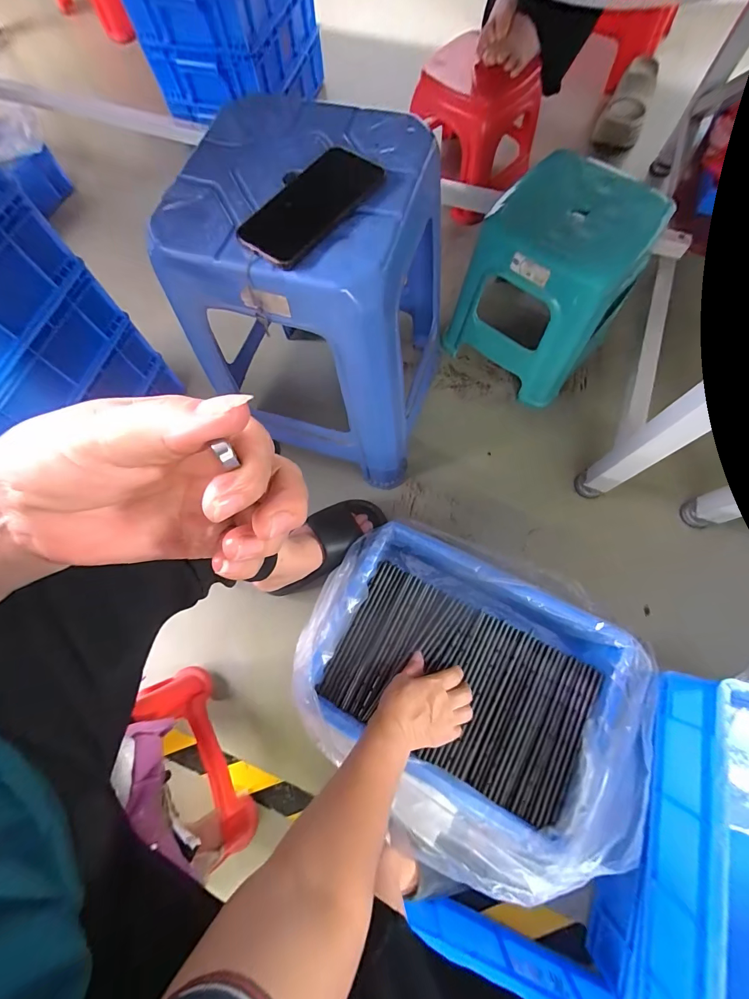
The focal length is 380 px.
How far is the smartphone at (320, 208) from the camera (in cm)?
39.3
